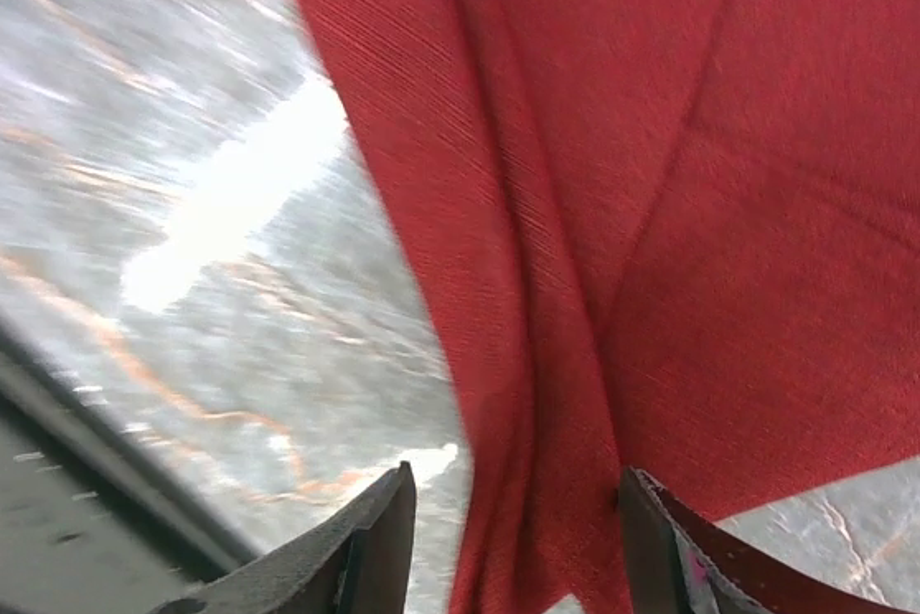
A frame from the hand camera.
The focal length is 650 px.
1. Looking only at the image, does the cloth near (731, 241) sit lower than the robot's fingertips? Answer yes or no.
No.
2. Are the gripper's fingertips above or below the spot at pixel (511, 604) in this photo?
Above.
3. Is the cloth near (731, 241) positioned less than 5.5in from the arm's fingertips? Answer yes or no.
Yes.
